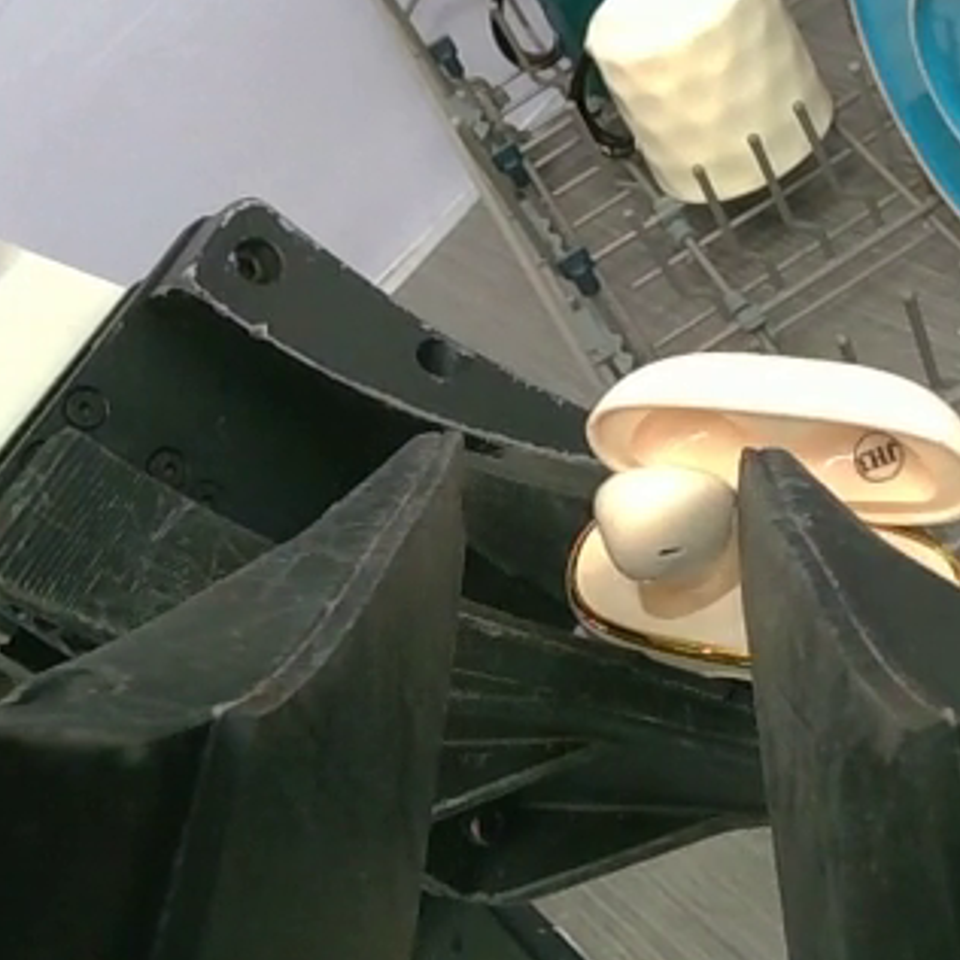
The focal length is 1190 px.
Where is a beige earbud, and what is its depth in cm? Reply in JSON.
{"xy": [663, 521], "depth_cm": 15.3}
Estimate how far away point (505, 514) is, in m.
0.183
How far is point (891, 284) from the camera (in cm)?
52.7
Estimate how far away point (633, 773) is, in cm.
17.0
